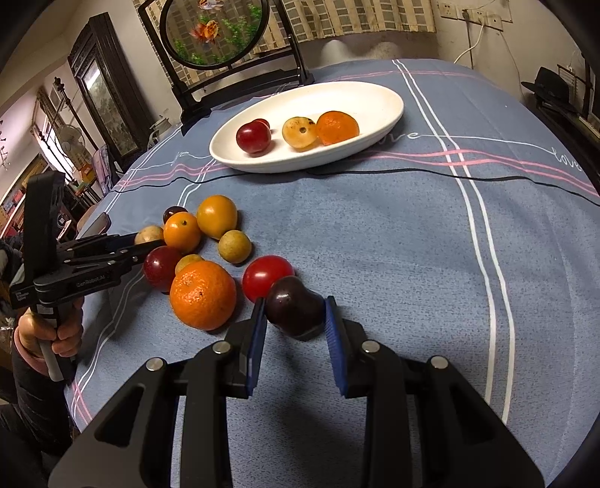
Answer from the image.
Q1. Find the depth of the dark plum near (295, 312).
A1. Around 105 mm.

Q2. How far from the spot at pixel (191, 92) is the dark plum near (295, 312)?
A2. Around 659 mm.

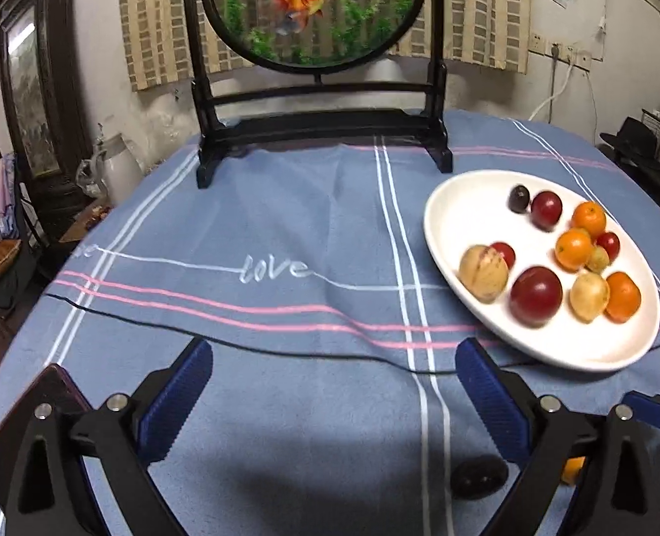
Q3. Find the depth of the plate near (451, 216).
A3. Around 268 mm.

Q4. How far from the spot at pixel (450, 307) is the plate near (451, 216)?
A4. Around 99 mm.

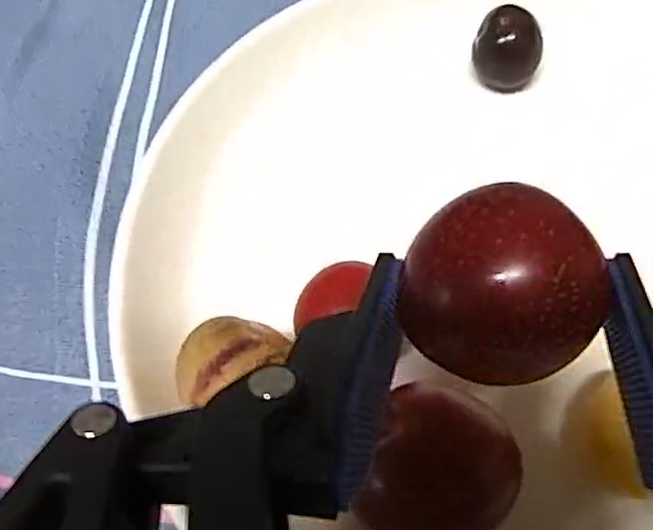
Q5. Find the depth of the small dark fruit near (507, 48).
A5. Around 200 mm.

Q6. How far from the small dark fruit near (507, 48) is the yellow fruit near (602, 436)?
A6. Around 137 mm.

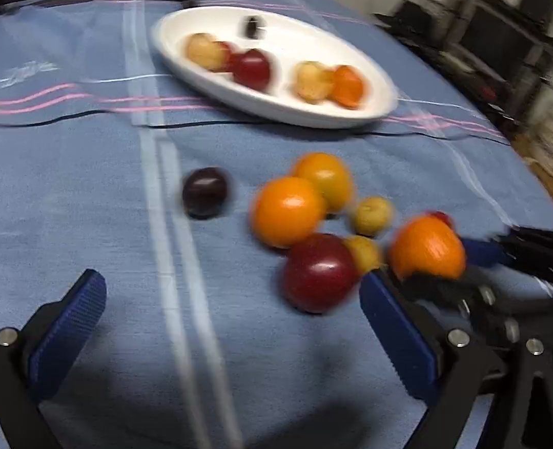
Q7. Find the depth of the red apple near (319, 271).
A7. Around 142 mm.

Q8. How far from the spot at pixel (357, 364) is the red apple near (319, 271)?
A8. Around 56 mm.

